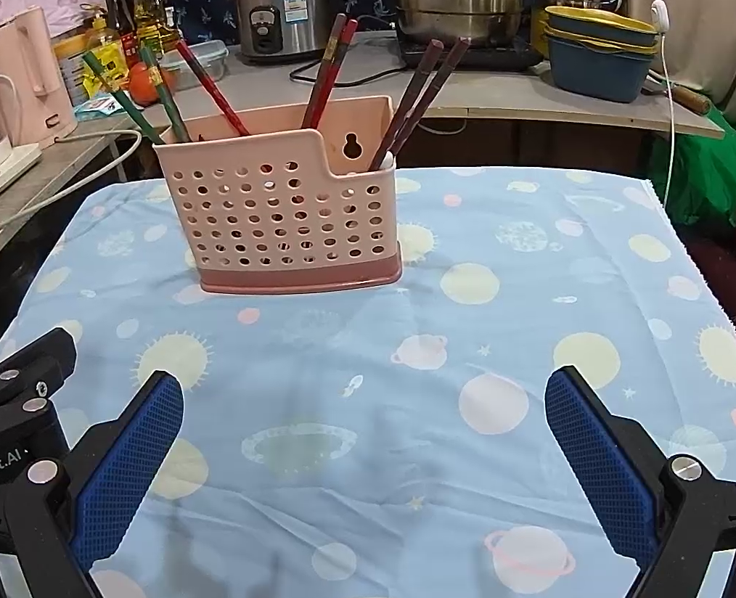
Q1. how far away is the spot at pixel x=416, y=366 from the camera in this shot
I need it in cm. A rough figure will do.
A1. The spot at pixel x=416, y=366 sits about 32 centimetres away.

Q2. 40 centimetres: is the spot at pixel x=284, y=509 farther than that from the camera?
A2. No

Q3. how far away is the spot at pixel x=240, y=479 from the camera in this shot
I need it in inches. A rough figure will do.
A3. Looks like 10 inches.

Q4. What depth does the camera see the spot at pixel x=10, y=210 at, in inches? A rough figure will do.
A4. It's 17 inches away.

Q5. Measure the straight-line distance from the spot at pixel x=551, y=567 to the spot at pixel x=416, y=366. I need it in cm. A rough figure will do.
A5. My estimate is 17 centimetres.

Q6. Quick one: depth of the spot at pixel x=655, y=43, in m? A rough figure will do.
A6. 0.56 metres from the camera.

